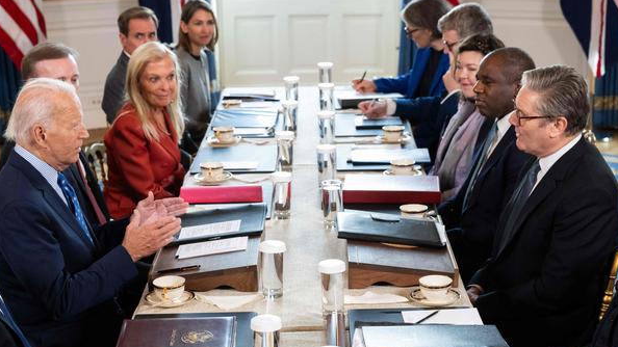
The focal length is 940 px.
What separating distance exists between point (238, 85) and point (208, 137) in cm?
443

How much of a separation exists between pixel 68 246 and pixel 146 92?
1.60 m

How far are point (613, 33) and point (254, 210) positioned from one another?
17.3 ft

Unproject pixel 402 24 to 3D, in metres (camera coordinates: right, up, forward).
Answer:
(0.86, 1.37, 8.63)

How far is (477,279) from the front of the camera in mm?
3510

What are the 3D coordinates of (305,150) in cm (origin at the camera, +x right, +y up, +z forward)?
(-2, 12, 482)

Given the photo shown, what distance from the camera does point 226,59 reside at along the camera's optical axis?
9303 millimetres

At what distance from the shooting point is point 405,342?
2324 millimetres

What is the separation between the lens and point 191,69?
19.8 ft

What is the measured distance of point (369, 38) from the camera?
9251 millimetres

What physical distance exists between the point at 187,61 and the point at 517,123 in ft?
10.6

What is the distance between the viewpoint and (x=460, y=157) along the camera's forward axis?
14.3 feet

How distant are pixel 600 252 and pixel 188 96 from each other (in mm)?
3495

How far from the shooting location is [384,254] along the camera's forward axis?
2.99 m

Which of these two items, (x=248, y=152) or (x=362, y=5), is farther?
(x=362, y=5)

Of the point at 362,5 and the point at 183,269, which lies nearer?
the point at 183,269

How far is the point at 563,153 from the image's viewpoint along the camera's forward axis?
3198 mm

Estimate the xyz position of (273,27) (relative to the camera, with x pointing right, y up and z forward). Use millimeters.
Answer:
(-353, 1437, 9212)

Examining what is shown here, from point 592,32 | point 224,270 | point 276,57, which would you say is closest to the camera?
point 224,270

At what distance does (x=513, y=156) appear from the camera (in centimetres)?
371

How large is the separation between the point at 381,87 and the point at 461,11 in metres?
1.13

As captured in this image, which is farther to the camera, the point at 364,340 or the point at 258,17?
the point at 258,17

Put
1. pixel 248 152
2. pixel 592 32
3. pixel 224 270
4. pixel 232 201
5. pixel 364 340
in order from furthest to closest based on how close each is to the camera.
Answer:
1. pixel 592 32
2. pixel 248 152
3. pixel 232 201
4. pixel 224 270
5. pixel 364 340
